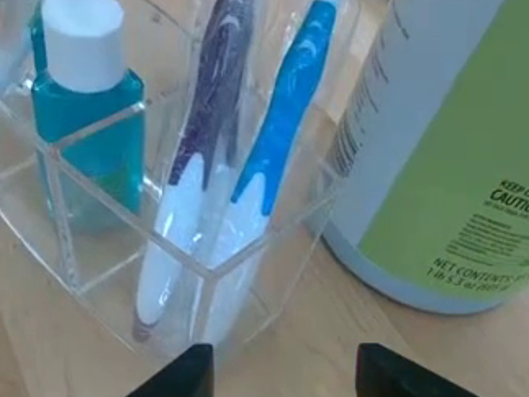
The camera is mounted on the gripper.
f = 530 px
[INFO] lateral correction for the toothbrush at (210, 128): left by 0.7 inches
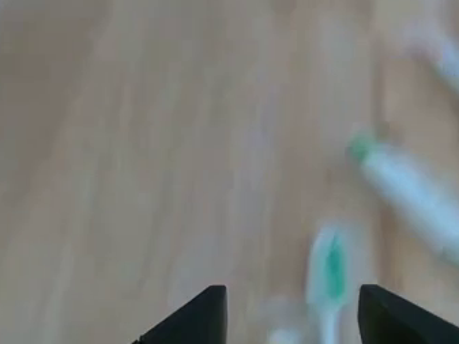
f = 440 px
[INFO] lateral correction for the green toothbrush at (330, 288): right by 0.8 inches
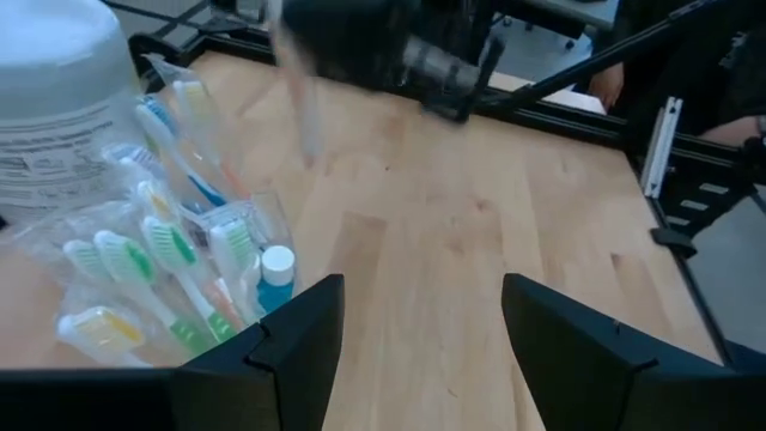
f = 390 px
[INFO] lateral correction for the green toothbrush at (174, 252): left by 4.3 inches
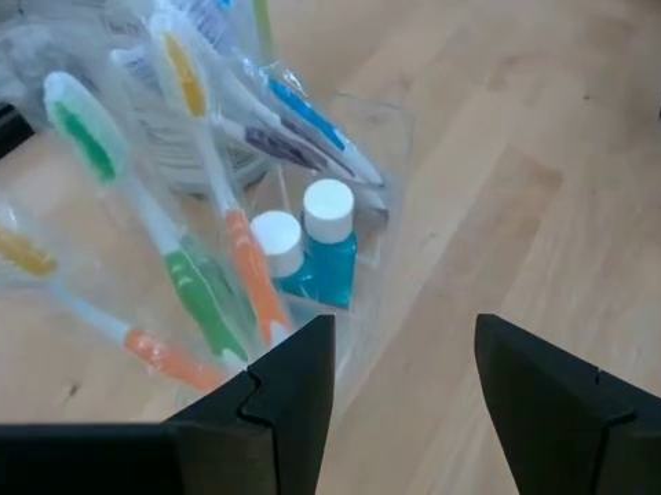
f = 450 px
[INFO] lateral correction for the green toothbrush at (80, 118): left by 3.4 inches
